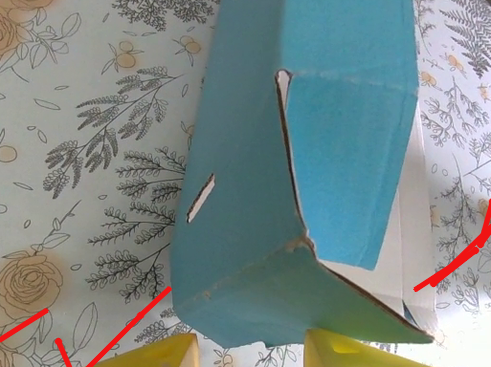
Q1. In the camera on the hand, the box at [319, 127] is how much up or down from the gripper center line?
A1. 2.1 in up

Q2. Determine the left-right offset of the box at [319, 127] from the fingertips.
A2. 0.5 in to the right

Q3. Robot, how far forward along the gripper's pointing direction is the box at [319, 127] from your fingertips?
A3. 0.3 in

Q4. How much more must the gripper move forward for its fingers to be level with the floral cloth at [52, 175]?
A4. 4.1 in

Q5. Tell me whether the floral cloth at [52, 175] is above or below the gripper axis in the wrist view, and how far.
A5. 0.3 in up

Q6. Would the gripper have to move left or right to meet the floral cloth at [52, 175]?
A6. left

